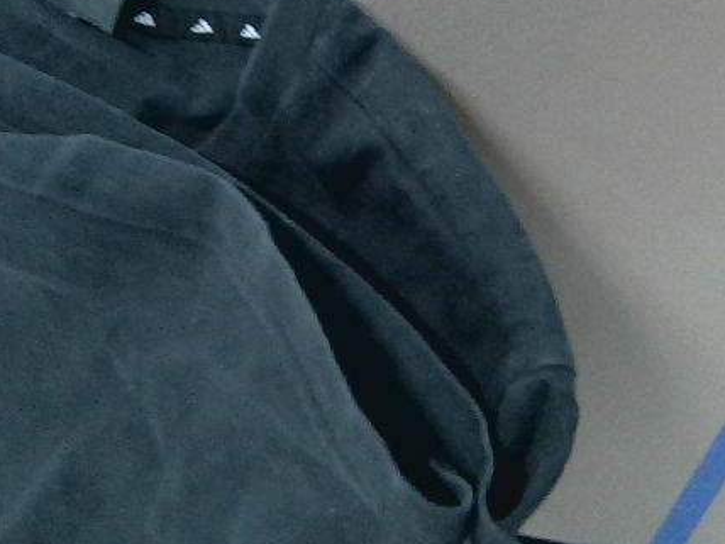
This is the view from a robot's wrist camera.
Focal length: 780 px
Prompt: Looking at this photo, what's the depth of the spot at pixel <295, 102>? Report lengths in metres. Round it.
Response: 0.23 meters

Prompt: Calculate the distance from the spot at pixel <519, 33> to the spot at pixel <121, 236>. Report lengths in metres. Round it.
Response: 0.13 meters

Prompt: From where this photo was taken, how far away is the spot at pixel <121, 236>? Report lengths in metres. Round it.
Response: 0.23 meters

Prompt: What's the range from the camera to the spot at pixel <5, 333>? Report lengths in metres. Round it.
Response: 0.25 meters

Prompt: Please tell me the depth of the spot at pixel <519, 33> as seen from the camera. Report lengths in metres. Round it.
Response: 0.23 meters

